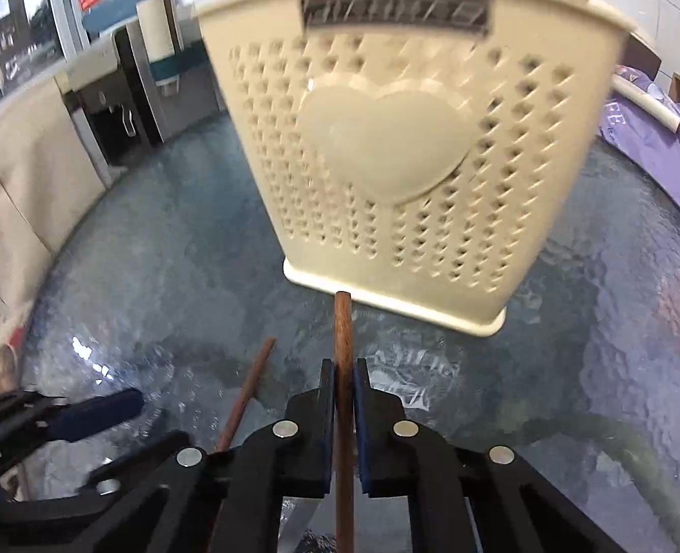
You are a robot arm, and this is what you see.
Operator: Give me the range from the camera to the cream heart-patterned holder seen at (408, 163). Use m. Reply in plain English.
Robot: The depth of the cream heart-patterned holder seen at (408, 163) is 0.098 meters.
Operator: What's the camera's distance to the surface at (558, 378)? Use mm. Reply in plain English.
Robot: Looking through the camera, the surface at (558, 378) is about 134 millimeters away.
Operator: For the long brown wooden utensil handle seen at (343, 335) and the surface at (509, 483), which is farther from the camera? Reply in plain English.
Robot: In terms of distance to the camera, between the long brown wooden utensil handle seen at (343, 335) and the surface at (509, 483) the larger belongs to the long brown wooden utensil handle seen at (343, 335).
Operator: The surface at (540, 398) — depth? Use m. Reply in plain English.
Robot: Along the camera's viewing axis, the surface at (540, 398) is 0.129 meters out.
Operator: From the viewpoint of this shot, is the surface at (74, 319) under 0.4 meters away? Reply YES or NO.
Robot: YES.
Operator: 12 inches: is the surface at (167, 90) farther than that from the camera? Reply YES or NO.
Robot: YES.
